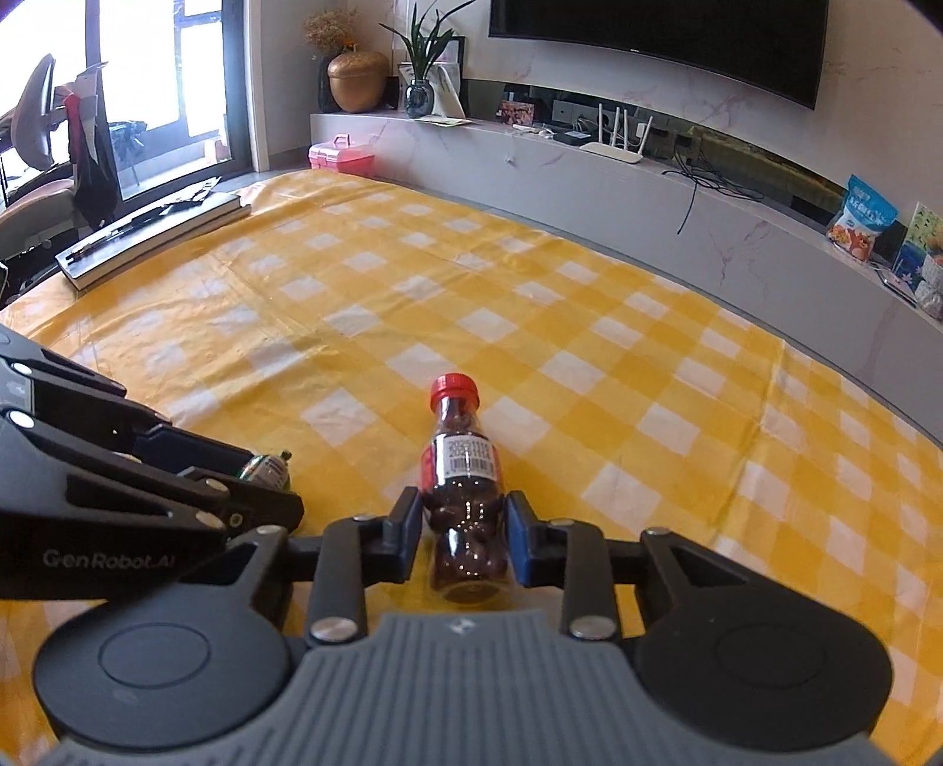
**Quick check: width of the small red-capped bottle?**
Maybe 2.3cm.

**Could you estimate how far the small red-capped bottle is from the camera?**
Approximately 12.4cm.

